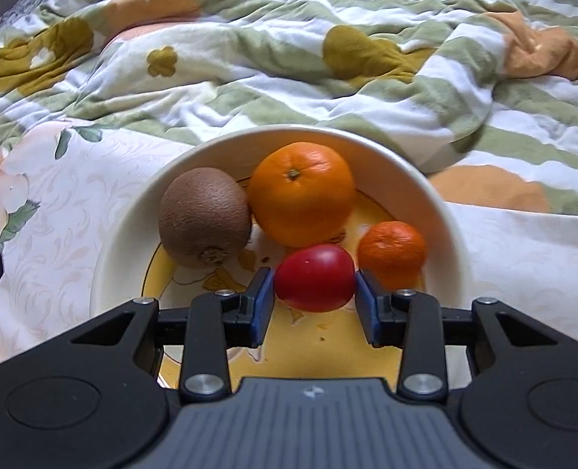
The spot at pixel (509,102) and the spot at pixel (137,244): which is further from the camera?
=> spot at pixel (509,102)
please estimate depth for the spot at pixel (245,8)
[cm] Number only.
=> 65.5
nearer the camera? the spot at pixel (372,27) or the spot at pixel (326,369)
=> spot at pixel (326,369)
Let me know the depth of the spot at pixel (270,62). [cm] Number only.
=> 56.5
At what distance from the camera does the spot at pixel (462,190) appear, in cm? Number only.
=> 38.0
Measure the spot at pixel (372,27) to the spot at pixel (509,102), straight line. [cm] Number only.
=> 29.5
